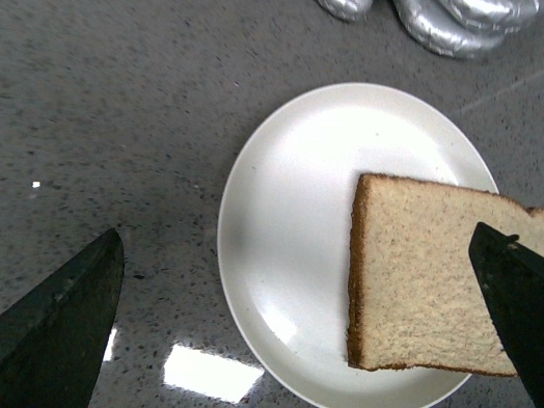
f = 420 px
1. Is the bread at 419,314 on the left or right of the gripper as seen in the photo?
right
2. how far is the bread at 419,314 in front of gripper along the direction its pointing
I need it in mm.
roughly 79 millimetres
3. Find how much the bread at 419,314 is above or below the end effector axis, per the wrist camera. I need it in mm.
down 121 millimetres
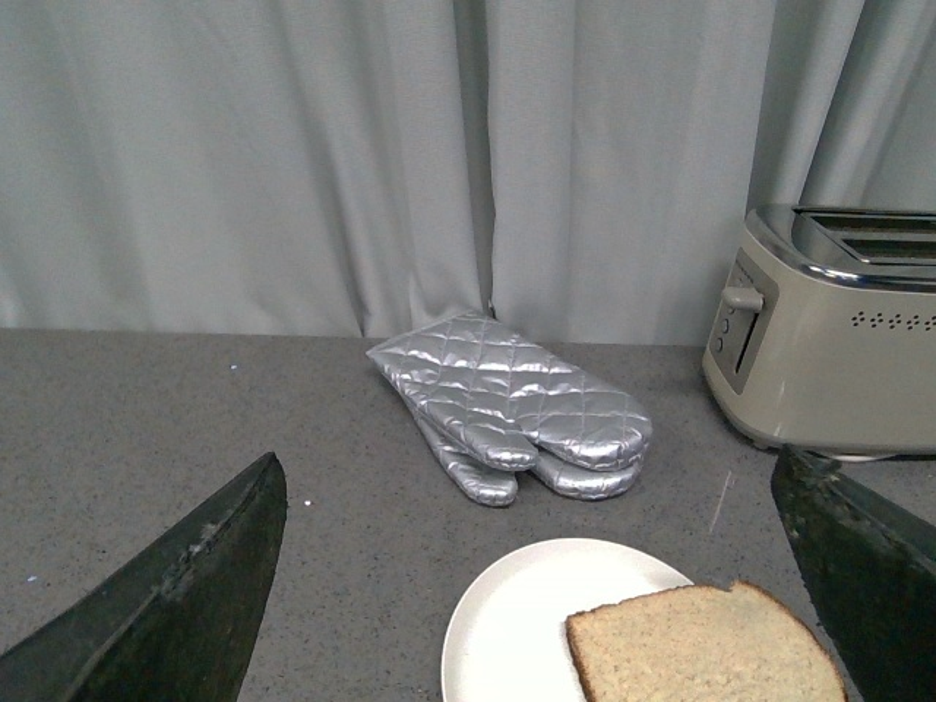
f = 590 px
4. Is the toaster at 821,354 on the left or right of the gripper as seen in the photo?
right
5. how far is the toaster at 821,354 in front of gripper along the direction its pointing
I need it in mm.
roughly 321 millimetres
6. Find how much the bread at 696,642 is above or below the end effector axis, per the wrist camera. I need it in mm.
down 262 millimetres
